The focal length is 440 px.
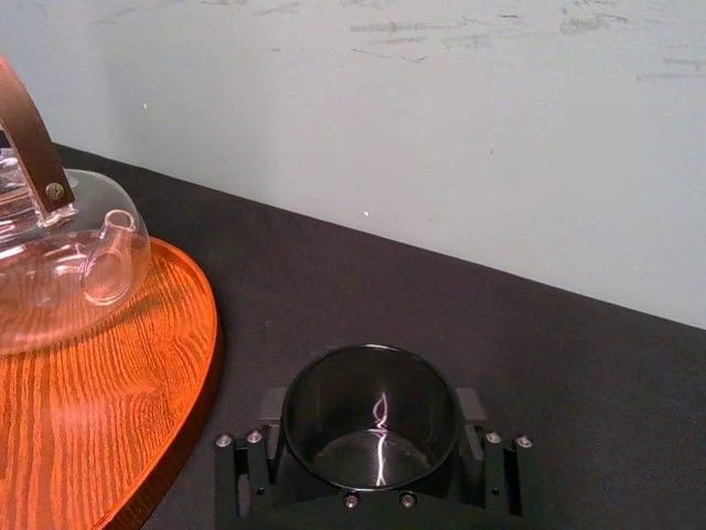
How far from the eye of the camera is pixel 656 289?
0.29m

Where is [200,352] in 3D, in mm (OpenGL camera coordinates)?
(-96, -50, -267)

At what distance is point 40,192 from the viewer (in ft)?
0.77

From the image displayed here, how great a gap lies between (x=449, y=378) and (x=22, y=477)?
22.0 centimetres

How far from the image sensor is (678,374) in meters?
0.25

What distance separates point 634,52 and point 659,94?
27mm

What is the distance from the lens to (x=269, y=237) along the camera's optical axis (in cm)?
39.5

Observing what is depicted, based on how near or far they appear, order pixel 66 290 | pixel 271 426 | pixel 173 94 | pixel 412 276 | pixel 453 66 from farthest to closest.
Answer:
pixel 173 94
pixel 412 276
pixel 453 66
pixel 66 290
pixel 271 426

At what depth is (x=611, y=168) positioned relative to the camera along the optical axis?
0.27m

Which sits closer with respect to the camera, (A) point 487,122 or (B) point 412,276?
(A) point 487,122

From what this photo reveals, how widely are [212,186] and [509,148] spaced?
0.33 m

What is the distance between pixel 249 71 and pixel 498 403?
13.29 inches

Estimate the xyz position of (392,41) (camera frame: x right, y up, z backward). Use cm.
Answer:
(2.6, 16.2, -30.5)

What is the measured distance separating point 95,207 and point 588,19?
310mm

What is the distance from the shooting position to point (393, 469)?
18.6 centimetres

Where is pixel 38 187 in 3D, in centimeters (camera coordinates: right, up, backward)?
(-17.1, 4.5, -23.1)

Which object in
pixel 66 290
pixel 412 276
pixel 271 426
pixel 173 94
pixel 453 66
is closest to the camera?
pixel 271 426

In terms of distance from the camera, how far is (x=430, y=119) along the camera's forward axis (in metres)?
0.32

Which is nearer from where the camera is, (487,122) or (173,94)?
(487,122)

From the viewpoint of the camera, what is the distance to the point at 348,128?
35.9 cm

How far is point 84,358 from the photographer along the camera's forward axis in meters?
0.27

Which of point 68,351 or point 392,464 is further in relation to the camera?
point 68,351

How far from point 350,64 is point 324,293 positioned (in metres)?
0.17
